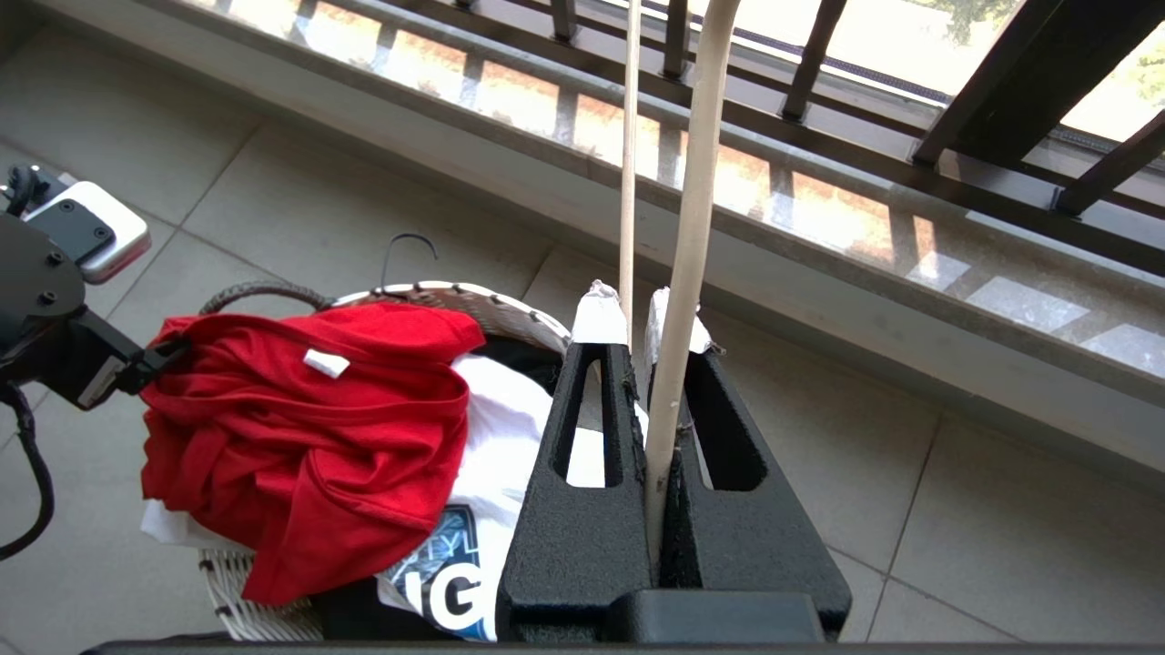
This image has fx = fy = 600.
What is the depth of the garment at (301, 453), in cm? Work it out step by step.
Physical size ≈ 22.9 cm
Endpoints: (146, 455), (461, 452)
Size in the image = √((461 − 146)² + (455 − 452)²) = 315 px
Distance from the camera = focal length × physical size ÷ size in the image = 600 × 22.9 ÷ 315 = 43.6 cm
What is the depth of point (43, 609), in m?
0.789
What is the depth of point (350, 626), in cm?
46.3
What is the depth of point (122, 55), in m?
1.103
